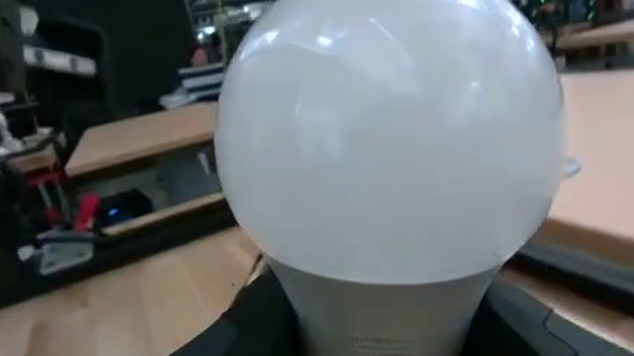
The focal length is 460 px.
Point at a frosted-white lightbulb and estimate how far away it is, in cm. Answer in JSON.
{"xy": [389, 118], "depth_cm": 5.4}
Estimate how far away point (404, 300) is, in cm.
6.2
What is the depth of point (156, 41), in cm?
302.2
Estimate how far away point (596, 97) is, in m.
0.83
